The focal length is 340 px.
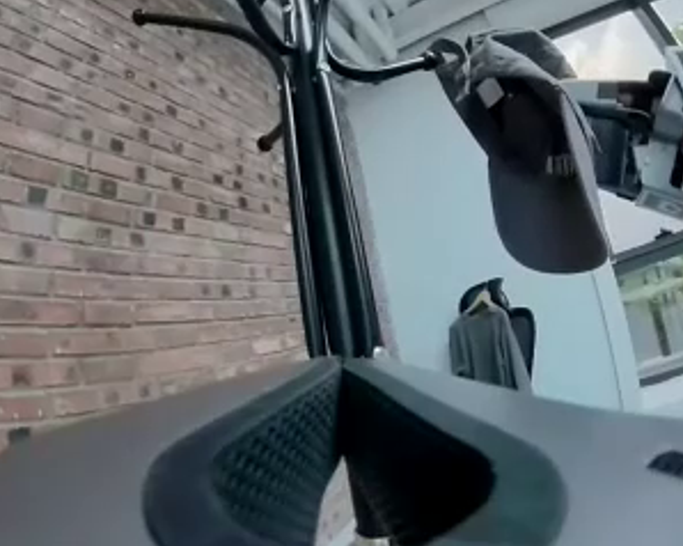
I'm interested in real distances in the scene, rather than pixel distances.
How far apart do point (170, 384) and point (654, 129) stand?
0.985 meters

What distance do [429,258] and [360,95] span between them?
1.217 meters

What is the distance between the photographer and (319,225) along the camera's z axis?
235 mm

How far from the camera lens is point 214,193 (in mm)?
1028

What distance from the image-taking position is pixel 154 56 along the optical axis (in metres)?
0.857

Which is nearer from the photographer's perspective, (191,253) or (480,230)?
(191,253)

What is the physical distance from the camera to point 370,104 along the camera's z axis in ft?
6.973

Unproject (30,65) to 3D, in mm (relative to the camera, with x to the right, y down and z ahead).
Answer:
(-722, -434, 536)

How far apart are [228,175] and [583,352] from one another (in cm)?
177.3

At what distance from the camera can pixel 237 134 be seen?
1.160m

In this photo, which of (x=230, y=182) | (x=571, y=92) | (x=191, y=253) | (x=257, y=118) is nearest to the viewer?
(x=571, y=92)

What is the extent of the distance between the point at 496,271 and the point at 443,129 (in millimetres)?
882

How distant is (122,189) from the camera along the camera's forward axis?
753 mm

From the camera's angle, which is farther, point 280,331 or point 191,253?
point 280,331

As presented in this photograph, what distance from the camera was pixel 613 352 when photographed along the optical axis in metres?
1.447

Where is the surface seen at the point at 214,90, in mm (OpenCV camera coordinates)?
(-463, -638, 1077)

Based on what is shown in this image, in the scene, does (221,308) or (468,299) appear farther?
(468,299)

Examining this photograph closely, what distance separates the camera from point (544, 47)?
27.9 cm

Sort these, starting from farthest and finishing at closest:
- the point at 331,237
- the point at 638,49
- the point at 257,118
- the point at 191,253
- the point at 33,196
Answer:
the point at 638,49 > the point at 257,118 > the point at 191,253 > the point at 33,196 > the point at 331,237

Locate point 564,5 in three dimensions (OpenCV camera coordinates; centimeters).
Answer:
(149.5, -167.4, 158.6)

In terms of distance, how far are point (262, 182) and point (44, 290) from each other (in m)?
0.831

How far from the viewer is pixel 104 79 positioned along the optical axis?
711 mm

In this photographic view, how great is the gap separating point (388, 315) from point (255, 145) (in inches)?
47.65
